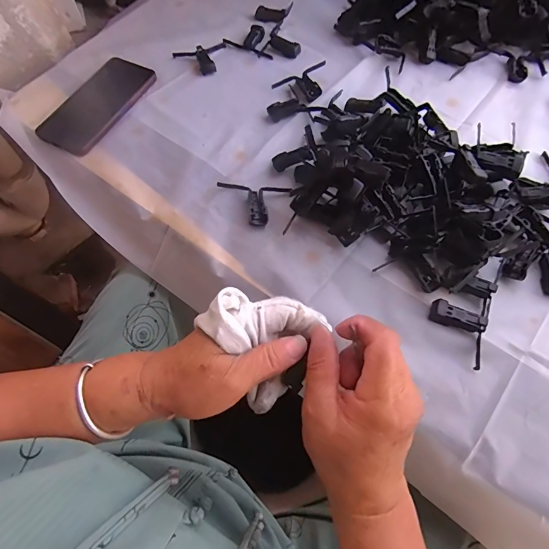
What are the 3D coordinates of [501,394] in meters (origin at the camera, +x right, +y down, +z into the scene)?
(0.201, 0.105, 0.328)

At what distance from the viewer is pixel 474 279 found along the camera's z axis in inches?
14.32

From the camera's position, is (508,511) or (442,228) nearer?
(508,511)

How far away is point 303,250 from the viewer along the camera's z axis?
0.40m

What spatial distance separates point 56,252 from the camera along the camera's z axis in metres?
0.88

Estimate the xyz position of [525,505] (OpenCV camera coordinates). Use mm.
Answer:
(198, 183, 295)

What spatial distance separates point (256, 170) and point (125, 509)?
34.6cm

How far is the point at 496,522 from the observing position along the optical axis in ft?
1.01

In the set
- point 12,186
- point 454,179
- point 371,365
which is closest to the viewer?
point 371,365

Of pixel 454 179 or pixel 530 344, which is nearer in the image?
pixel 530 344

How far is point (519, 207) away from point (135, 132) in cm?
45.8

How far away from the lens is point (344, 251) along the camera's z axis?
39.6cm

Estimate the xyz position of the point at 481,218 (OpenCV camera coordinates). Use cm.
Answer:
(20.5, -5.6, 36.6)

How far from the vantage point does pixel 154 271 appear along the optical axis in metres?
0.43

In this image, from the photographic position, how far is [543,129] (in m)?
0.47

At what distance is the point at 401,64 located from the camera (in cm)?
52.1

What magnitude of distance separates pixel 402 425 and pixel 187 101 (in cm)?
47.3

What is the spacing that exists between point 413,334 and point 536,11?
0.48m

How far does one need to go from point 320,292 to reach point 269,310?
0.428 feet

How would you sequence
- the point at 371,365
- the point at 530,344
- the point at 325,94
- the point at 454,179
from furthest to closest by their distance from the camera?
the point at 325,94, the point at 454,179, the point at 530,344, the point at 371,365

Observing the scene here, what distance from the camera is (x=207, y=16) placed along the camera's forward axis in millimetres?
575

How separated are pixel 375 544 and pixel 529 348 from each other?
23.2cm

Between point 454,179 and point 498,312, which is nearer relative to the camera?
point 498,312
